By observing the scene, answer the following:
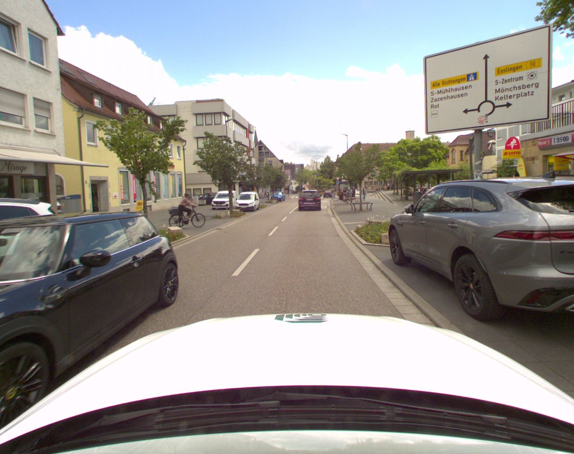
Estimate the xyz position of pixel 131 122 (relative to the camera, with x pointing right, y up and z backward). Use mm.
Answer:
(-4904, 3274, -9833)

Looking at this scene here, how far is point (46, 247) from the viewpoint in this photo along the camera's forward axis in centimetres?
412

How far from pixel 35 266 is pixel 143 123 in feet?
30.5

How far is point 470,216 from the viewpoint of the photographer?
3.75 metres

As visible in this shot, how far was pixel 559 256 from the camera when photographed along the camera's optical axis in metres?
2.92

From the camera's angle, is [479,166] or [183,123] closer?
[183,123]

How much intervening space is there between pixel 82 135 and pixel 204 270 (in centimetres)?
1949

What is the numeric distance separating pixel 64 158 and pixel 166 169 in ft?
14.9

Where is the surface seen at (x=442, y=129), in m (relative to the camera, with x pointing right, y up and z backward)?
(4.00, 2.46, -7.71)

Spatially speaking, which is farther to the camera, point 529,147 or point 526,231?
point 529,147

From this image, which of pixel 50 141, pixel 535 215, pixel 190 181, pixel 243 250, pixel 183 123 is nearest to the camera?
pixel 535 215

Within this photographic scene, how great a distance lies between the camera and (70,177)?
67.7 ft

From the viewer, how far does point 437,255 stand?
4.48 meters

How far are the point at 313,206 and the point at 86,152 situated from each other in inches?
651

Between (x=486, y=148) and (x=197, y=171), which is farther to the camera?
(x=486, y=148)

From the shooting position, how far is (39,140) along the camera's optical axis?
12.7 m

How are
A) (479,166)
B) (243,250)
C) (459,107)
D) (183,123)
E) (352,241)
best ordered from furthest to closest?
(479,166)
(183,123)
(352,241)
(243,250)
(459,107)

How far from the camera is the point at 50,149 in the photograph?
13.3 m

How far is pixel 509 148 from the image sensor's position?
49.9 feet

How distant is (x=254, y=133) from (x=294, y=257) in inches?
2586

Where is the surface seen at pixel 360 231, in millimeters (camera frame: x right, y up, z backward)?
(2553, -142, -10793)

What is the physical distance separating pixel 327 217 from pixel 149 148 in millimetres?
11048

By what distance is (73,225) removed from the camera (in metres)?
3.45
